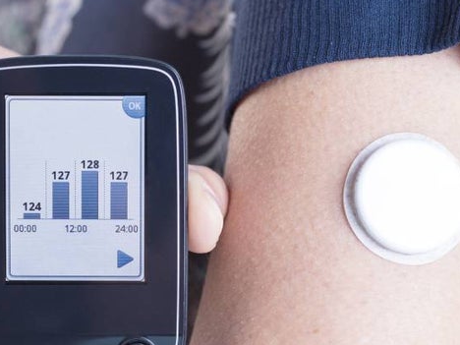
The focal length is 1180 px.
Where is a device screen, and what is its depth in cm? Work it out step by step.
Location: (75, 188)
Edges: (75, 95), (75, 280)
Span in the image = 280 - 95 = 185 px
Physical span ≈ 5.2 cm
Depth = focal length · physical span / span in the image = 1180 · 5.2 / 185 = 33.2 cm
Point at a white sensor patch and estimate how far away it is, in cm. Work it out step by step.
Location: (408, 199)
Edges: (372, 143), (443, 254)
Span in the image = √((443 - 372)² + (254 - 143)²) = 132 px
Physical span ≈ 3.4 cm
Depth = focal length · physical span / span in the image = 1180 · 3.4 / 132 = 30.4 cm
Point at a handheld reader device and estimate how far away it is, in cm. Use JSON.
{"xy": [77, 224], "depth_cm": 33.3}
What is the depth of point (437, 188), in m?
0.306
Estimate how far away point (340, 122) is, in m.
0.307
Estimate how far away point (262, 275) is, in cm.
30.7
